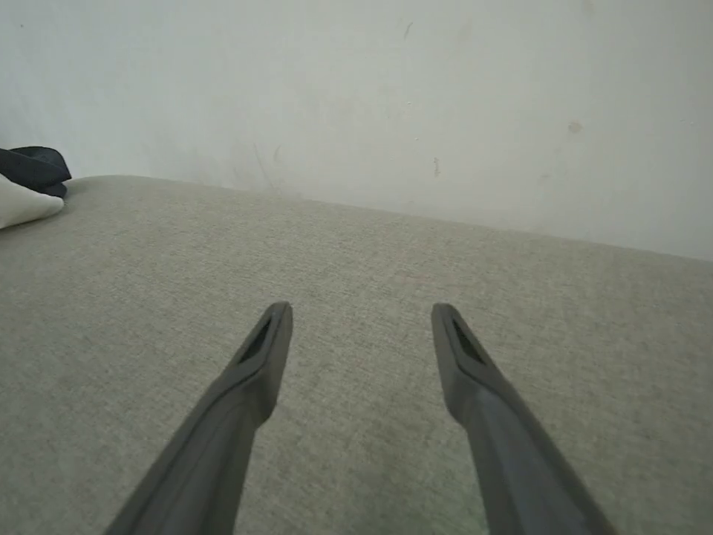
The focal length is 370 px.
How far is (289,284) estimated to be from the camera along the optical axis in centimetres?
20.4

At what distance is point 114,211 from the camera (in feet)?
1.118

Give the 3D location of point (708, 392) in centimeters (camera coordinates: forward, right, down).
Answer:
(12.6, 12.7, 4.5)

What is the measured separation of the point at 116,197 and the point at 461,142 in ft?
1.170

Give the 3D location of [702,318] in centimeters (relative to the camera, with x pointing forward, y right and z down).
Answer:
(15.9, 15.7, 2.3)

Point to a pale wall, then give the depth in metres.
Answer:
[410, 97], 0.361 metres

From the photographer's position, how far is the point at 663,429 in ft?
0.378

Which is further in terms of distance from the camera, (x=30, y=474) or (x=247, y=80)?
(x=247, y=80)

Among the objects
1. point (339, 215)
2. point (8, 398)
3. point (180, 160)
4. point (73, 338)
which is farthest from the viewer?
point (180, 160)

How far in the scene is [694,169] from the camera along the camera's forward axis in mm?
273

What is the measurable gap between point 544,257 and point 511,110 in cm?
17.2

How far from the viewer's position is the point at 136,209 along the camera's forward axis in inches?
13.53

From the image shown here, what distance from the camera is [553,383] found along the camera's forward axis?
0.134 metres

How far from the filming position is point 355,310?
18.0 centimetres

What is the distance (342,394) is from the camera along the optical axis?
138 millimetres

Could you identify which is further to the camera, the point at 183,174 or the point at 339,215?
the point at 183,174

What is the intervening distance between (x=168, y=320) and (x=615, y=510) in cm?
19.1

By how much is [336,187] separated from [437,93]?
178 millimetres
